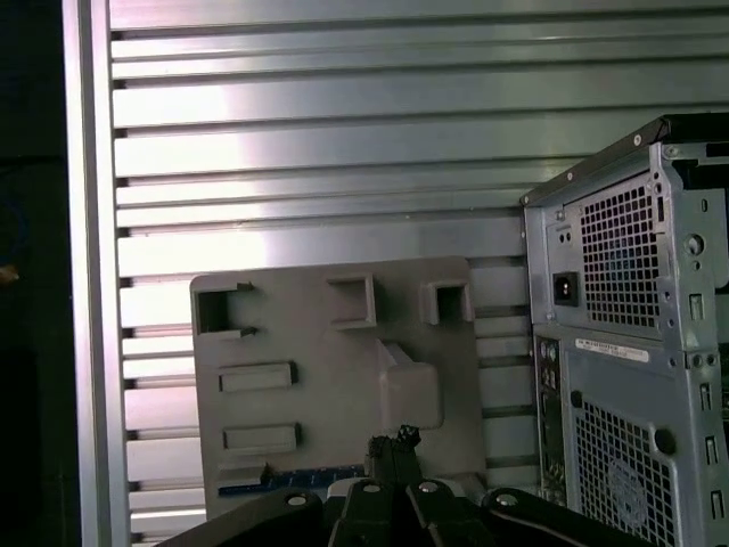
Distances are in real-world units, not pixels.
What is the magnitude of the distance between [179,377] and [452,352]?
0.21 m

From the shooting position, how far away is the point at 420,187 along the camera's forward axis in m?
0.36

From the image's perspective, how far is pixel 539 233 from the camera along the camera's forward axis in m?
0.35

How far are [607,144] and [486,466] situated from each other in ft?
0.91

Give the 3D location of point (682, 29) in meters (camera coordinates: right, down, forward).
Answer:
(0.264, -0.207, 0.369)

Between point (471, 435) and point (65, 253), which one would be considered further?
point (65, 253)

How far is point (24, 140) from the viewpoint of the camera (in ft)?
3.72

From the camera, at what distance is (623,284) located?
0.823 ft

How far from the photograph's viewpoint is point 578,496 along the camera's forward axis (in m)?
0.29

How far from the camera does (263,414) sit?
1.128 feet

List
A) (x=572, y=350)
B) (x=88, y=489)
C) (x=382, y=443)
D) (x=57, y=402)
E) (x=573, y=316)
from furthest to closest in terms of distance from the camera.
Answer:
(x=57, y=402) > (x=88, y=489) > (x=573, y=316) > (x=572, y=350) > (x=382, y=443)

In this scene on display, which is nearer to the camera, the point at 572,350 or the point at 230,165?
the point at 572,350

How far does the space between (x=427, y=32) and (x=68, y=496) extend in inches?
52.76

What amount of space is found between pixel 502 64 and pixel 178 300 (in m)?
0.32

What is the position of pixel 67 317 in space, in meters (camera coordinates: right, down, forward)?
(-0.759, 0.097, 1.150)

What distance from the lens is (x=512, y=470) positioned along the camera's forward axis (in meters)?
0.35

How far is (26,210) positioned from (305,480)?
1215mm

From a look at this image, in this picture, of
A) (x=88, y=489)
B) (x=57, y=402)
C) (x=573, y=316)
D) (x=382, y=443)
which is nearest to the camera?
(x=382, y=443)

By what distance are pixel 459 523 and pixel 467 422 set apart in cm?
27.0

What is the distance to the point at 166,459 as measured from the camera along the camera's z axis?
349 mm

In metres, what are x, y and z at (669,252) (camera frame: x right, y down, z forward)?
(0.132, -0.012, 0.193)

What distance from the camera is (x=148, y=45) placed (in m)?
0.36
